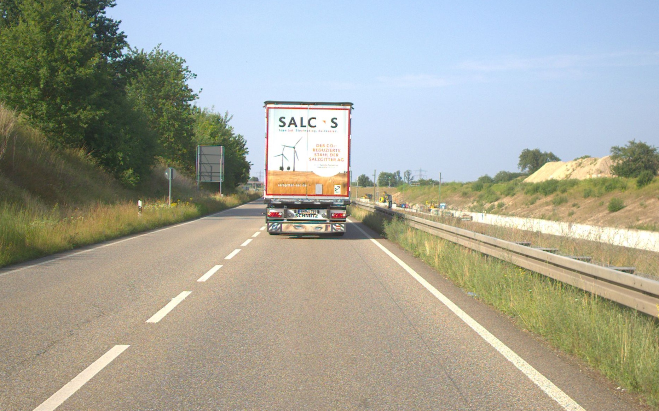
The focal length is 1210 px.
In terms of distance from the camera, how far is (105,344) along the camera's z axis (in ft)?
39.1

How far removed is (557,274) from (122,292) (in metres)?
6.73

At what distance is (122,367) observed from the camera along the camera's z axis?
10.4 meters

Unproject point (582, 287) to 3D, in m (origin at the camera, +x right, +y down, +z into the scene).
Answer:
(2.74, 0.89, 13.16)

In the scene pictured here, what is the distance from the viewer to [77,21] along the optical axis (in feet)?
208

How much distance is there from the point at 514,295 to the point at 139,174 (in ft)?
180

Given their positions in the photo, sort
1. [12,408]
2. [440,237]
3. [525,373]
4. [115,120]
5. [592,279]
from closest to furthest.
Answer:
[12,408] → [525,373] → [592,279] → [440,237] → [115,120]

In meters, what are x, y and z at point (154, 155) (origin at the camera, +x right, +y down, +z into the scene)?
(-10.71, -3.05, 74.10)

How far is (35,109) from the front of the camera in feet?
205

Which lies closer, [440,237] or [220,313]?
[220,313]

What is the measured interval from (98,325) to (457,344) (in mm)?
4126

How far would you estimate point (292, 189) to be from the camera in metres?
35.1

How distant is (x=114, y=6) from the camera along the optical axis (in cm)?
6578

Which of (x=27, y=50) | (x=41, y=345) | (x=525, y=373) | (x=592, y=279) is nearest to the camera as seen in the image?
(x=525, y=373)

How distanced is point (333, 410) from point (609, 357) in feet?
9.29

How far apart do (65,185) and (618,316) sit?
4050 cm

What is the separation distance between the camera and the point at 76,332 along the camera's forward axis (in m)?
13.0

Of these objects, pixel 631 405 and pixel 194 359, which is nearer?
pixel 631 405

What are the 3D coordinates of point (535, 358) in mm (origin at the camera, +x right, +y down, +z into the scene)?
(1895, 1408, 11198)

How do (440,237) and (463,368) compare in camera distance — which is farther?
(440,237)

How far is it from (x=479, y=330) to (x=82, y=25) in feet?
167

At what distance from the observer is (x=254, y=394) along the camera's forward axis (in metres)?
9.16

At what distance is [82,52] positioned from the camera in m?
60.1
